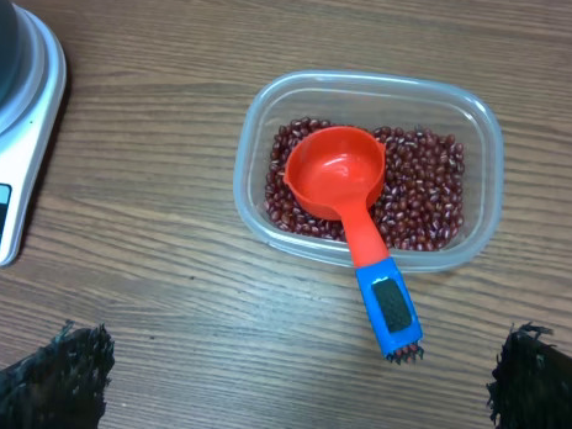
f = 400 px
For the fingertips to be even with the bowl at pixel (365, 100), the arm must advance 0.201 meters.
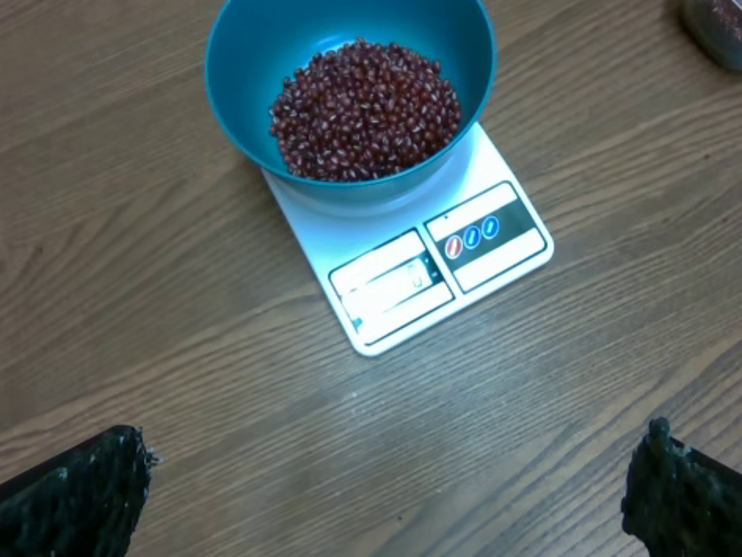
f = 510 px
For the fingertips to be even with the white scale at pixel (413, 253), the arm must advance 0.245 meters.
